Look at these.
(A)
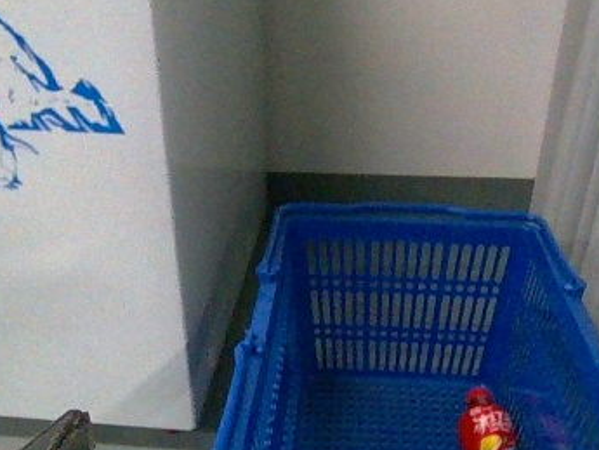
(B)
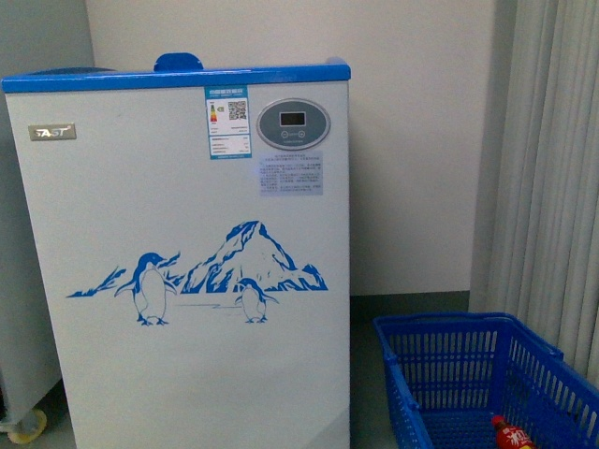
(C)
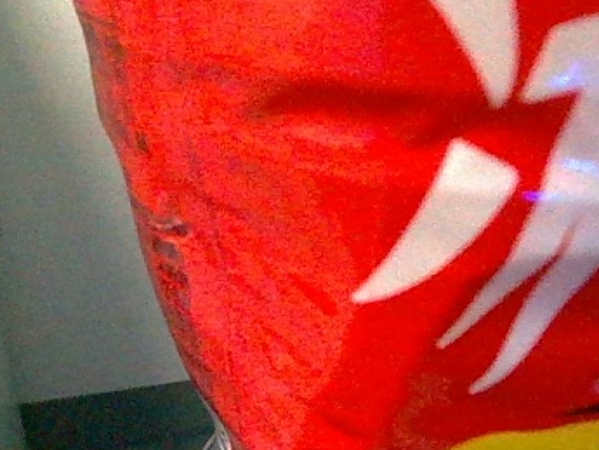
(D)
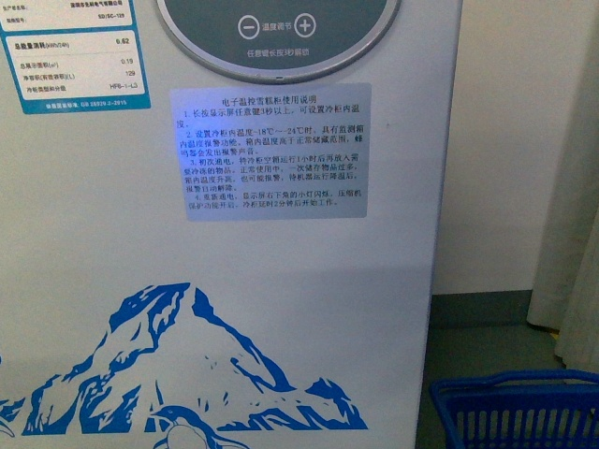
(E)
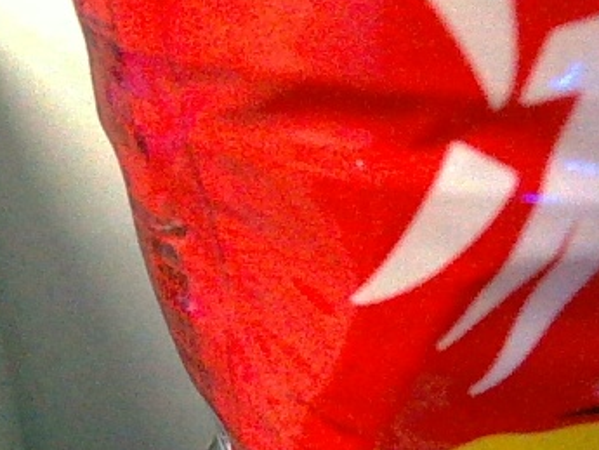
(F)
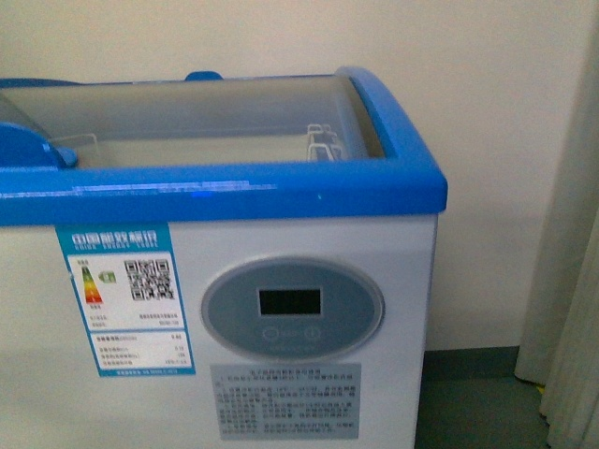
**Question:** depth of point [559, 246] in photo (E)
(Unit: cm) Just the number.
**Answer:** 5

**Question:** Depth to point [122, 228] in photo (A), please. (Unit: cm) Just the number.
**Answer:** 63

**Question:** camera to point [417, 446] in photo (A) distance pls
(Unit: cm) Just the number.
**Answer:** 78

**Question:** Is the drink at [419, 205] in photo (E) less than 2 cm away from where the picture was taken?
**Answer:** No

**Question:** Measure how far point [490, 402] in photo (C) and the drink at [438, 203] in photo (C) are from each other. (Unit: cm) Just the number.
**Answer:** 2

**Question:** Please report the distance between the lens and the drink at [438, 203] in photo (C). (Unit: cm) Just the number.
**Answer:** 5

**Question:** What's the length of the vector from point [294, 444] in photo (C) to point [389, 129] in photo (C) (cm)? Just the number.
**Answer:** 3

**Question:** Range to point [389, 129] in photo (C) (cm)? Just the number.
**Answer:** 5

